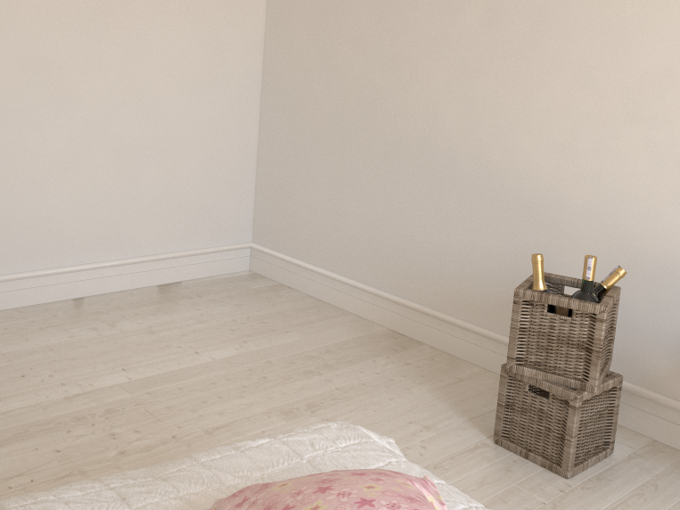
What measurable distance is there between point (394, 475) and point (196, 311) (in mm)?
2628

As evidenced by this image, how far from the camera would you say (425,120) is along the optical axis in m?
3.35

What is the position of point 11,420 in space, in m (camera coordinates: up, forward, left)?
(-0.52, 2.52, 1.04)

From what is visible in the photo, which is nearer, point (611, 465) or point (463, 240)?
point (611, 465)

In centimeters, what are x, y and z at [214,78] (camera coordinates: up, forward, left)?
(90, 393, 64)

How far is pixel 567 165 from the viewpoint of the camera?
2.90 metres

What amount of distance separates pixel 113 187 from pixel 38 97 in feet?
1.85

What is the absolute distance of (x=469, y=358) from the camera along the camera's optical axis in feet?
10.9

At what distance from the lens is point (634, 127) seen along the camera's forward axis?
2.69 meters

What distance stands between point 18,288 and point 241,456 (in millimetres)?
2436

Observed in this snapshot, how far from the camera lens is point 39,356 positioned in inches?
119

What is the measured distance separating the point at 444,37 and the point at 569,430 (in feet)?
5.37

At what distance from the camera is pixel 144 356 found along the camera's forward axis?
3105 millimetres

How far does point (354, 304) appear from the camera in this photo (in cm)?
379

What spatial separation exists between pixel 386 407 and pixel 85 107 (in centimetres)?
189

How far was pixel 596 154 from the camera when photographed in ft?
9.21

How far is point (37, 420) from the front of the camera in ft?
8.34

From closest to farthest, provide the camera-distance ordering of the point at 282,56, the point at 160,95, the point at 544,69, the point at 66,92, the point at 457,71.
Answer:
the point at 544,69 → the point at 457,71 → the point at 66,92 → the point at 160,95 → the point at 282,56

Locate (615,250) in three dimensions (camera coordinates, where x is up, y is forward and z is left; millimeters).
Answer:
(18, 2810, -964)

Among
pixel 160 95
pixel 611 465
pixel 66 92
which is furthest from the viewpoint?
pixel 160 95

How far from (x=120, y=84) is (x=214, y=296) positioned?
3.67ft

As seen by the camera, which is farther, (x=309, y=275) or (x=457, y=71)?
(x=309, y=275)
